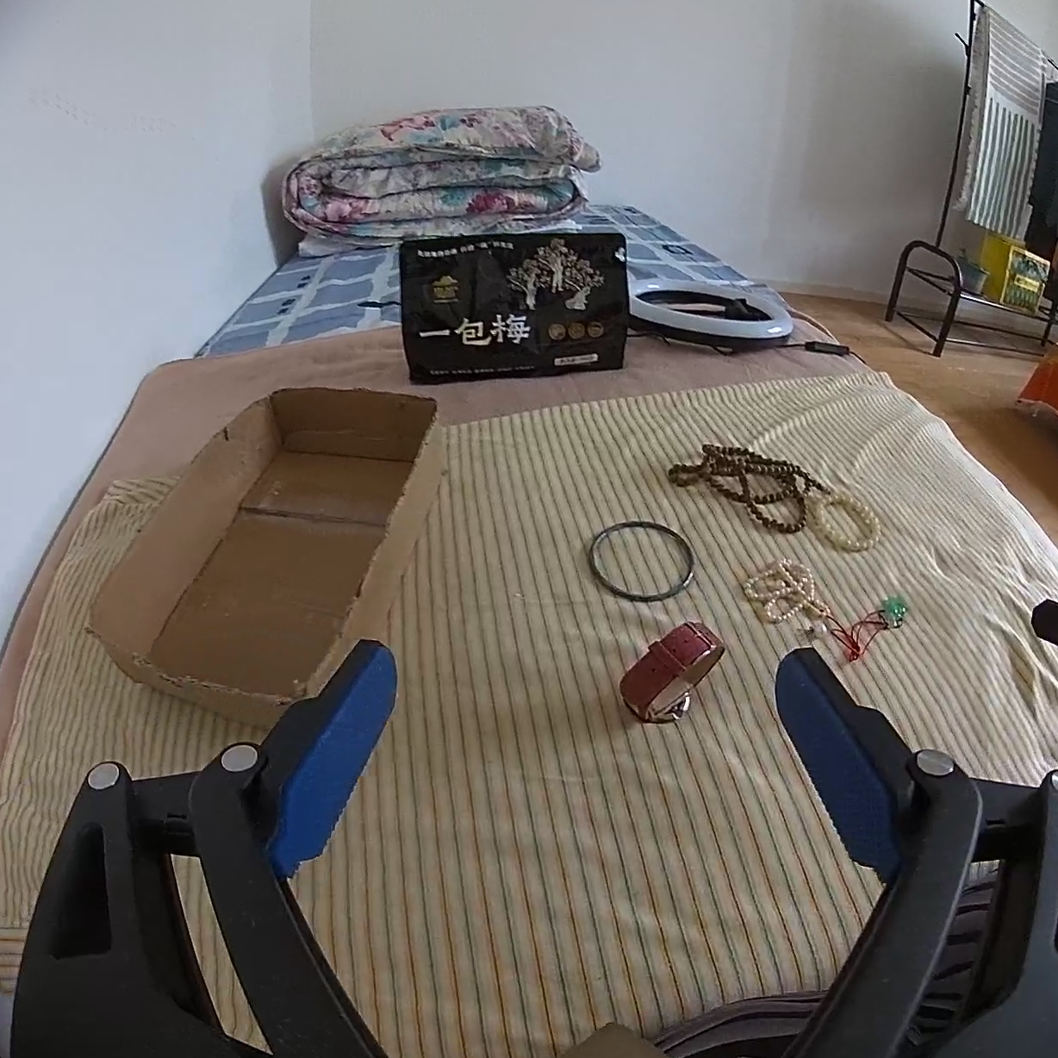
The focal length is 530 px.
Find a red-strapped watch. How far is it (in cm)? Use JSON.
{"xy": [656, 687], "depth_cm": 23.7}
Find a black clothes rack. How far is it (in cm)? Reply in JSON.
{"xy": [939, 252], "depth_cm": 144.3}
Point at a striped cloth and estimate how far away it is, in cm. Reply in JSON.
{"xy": [542, 867], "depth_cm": 20.5}
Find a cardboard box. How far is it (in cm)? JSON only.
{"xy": [274, 556], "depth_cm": 32.9}
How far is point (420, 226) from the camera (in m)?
1.07
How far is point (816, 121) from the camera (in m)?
1.45
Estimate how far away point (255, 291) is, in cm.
90.5
